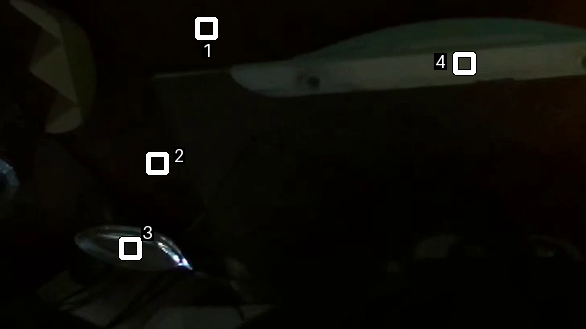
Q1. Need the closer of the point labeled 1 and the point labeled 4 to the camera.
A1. The point labeled 4

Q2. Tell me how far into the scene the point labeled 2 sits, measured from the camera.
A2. 36.6 centimeters

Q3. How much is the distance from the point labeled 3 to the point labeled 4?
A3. 24.5 centimeters

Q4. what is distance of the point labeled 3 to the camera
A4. 38.9 centimeters

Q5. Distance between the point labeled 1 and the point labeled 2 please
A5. 9.8 centimeters

